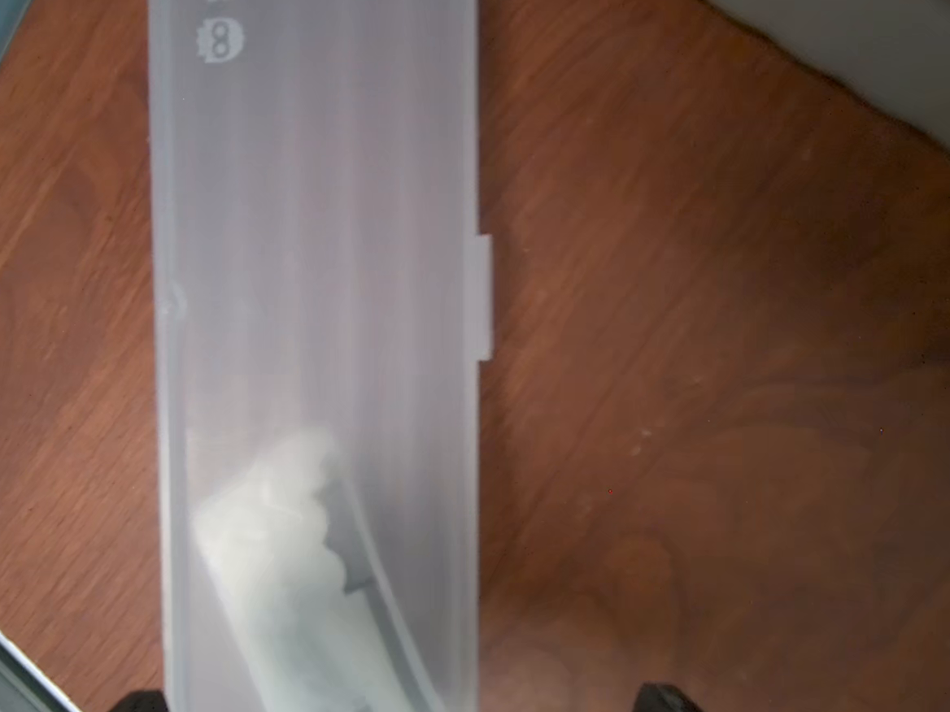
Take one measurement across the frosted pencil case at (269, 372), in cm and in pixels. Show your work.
Actual size ~ 7.6 cm
Edges: (156, 375), (477, 368)
Size in the image = sqrt((477 - 156)**2 + (375 - 368)**2) = 321 px
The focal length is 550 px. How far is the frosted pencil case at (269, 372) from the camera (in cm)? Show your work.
Depth = focal length * actual size / size in the image = 550 * 7.6 / 321 = 13.0 cm
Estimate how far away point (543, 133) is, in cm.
13.0
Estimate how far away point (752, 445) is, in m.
0.128
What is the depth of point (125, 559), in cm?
14.8
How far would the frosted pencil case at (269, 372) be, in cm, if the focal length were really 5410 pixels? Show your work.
Depth = focal length * actual size / size in the image = 5410 * 7.6 / 321 = 128.1 cm
